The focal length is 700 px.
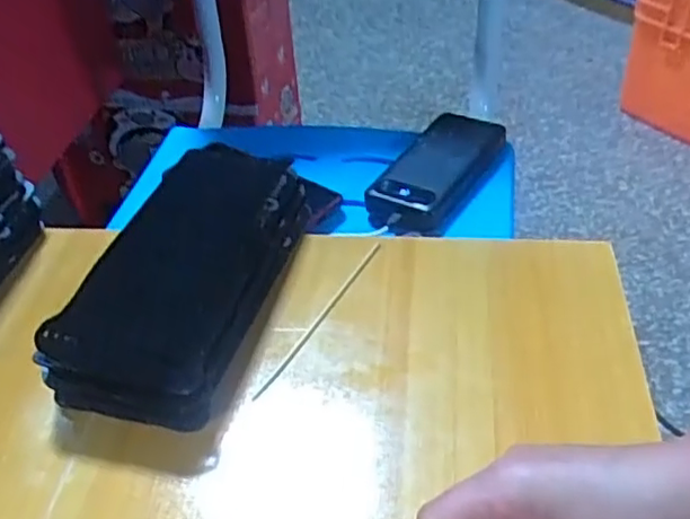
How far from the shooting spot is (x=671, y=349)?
42.28 inches

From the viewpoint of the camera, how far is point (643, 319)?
112.6 centimetres

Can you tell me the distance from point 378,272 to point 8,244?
281mm

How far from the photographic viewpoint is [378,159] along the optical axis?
79.5 centimetres

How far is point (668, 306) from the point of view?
115.6cm

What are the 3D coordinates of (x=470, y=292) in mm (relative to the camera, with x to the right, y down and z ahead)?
(83, 22, 461)

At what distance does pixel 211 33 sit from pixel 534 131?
126.5 cm

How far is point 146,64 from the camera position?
4.801ft

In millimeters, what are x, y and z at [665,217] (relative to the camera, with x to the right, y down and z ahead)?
(649, -86, 1419)

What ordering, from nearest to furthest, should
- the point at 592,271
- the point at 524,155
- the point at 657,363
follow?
the point at 592,271
the point at 657,363
the point at 524,155

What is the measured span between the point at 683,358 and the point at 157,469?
3.032ft

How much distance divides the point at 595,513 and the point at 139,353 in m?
0.234

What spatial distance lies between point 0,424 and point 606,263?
1.285 feet

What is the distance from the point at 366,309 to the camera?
17.44 inches

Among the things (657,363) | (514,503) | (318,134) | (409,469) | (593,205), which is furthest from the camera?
(593,205)

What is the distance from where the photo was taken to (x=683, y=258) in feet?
4.189

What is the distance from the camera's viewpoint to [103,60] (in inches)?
59.32

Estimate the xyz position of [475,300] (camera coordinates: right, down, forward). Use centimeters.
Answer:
(8.5, 2.7, 45.8)

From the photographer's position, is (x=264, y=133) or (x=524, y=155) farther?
(x=524, y=155)

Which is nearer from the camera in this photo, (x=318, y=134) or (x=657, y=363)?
(x=318, y=134)

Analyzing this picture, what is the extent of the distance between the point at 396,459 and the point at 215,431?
98mm

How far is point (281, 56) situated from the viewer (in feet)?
4.866

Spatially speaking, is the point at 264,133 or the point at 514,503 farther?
the point at 264,133
